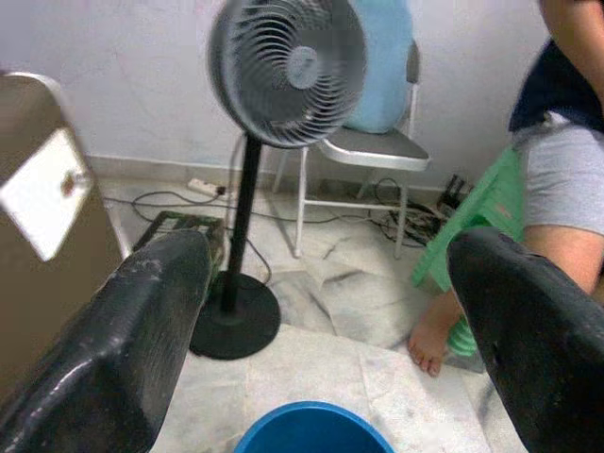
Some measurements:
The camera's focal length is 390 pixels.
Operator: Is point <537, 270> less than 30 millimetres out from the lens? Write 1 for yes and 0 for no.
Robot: 0
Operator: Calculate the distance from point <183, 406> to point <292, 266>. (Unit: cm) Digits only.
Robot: 53.0
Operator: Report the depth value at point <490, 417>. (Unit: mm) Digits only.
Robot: 963
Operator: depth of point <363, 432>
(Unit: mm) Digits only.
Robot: 601
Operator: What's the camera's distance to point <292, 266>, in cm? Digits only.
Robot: 122.0
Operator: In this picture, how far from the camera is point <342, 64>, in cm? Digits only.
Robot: 62.0
